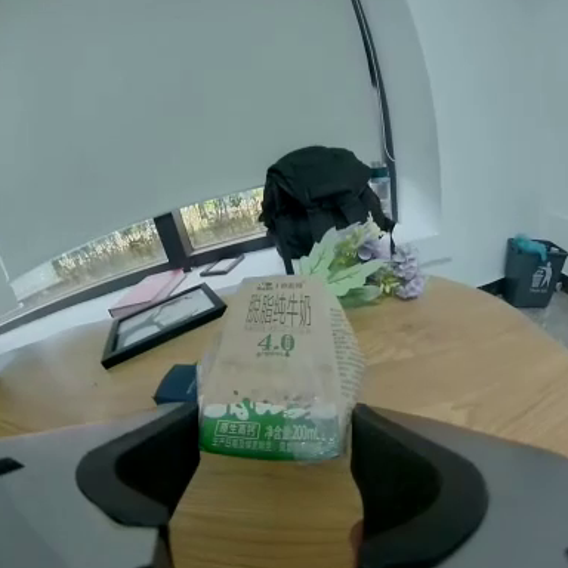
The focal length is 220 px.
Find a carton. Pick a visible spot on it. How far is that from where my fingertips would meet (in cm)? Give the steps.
Where the fingertips would meet: at (262, 409), depth ~ 10.7 cm
Carton: at (280, 364), depth ~ 9.4 cm
Forward = object depth - fingertip depth = 9.4 - 10.7 = -1.3 cm
Right of the fingertips ~ 0.9 cm
Down from the fingertips ~ -2.7 cm
Straight-line distance = sqrt(forward**2 + right**2 + down**2) = sqrt((-1.3)**2 + 0.9**2 + (-2.7)**2) = 3.1 cm
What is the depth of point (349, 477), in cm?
11.7
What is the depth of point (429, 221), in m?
0.685
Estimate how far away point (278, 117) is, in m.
0.626
